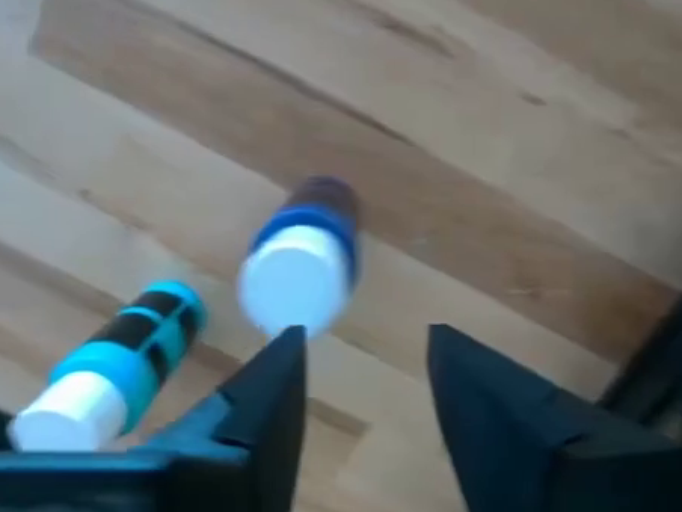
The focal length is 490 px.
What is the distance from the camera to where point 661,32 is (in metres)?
0.191

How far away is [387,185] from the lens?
0.214 metres

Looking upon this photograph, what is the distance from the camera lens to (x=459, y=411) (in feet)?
0.279

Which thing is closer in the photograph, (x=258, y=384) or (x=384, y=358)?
(x=258, y=384)

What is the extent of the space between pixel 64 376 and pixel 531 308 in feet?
0.634

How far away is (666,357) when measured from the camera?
0.220 metres

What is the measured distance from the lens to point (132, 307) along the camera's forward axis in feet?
0.663

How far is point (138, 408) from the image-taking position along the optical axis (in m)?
0.167

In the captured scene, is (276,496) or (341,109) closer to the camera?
(276,496)

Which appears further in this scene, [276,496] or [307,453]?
[307,453]

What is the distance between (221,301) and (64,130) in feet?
0.339

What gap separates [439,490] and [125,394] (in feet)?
0.586

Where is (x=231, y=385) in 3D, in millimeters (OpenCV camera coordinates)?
(-17, 20, 75)

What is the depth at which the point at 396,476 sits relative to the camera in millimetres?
260

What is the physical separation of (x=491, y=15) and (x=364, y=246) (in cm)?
10.6

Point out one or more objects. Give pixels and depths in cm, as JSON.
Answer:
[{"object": "teal bottle", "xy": [110, 366], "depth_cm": 16.2}, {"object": "blue bottle", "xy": [297, 266], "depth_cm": 12.2}]

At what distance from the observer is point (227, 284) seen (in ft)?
0.761

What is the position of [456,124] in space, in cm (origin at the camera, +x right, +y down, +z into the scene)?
(4.8, -5.5, 20.5)
